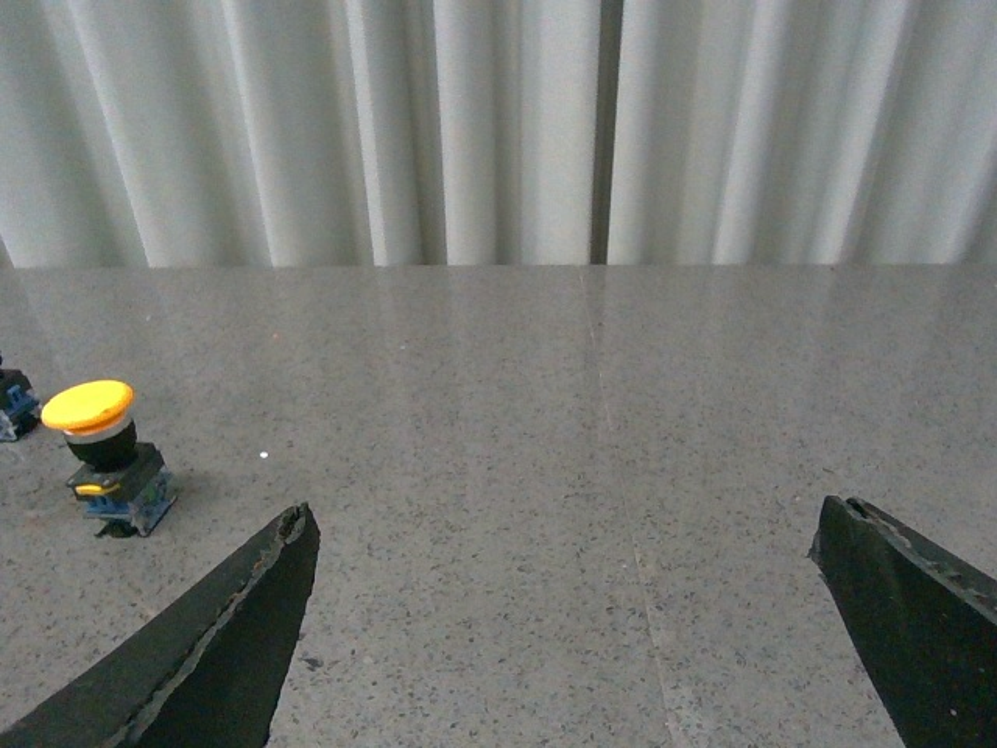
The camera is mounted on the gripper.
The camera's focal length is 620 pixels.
The real width of the yellow button @ (91,405) is roughly 3.8 centimeters.
The estimated depth of the yellow button @ (91,405) from the camera is 29.3 centimeters.
